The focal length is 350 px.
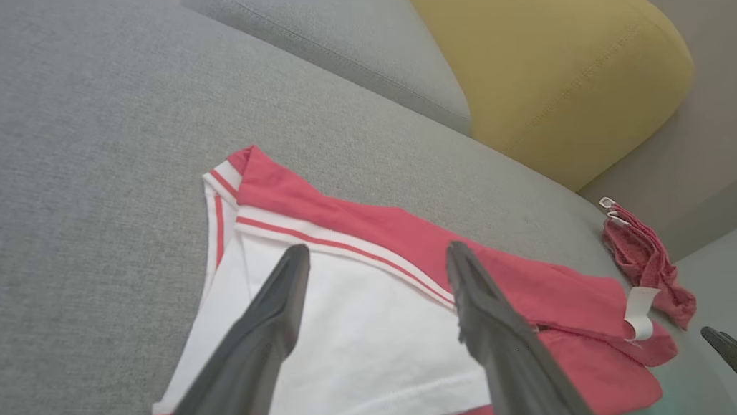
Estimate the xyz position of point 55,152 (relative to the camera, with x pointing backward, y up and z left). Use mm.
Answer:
(-179, 29, 161)

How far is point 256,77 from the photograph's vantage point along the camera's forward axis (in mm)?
320

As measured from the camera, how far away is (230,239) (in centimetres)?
19.2

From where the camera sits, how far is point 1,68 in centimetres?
19.5

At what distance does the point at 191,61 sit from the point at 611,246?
1.927 feet

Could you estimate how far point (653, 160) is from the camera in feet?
2.439

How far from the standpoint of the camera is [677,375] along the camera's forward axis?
1.307ft

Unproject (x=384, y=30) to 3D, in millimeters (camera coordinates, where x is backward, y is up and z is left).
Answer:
(-681, 339, -32)

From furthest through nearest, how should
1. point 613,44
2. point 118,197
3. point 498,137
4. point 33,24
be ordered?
point 498,137
point 613,44
point 33,24
point 118,197

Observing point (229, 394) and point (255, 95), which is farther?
point (255, 95)

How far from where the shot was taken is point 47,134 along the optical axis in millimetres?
183

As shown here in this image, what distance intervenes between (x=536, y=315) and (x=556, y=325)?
0.024 m

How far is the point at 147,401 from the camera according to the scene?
0.139 metres

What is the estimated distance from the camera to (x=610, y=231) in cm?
50.8

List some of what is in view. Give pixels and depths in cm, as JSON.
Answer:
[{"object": "yellow cushion", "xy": [547, 57], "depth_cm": 69.0}, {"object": "white panel", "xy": [347, 337], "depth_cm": 17.9}]

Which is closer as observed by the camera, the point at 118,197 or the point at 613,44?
the point at 118,197

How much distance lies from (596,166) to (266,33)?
2.444 ft
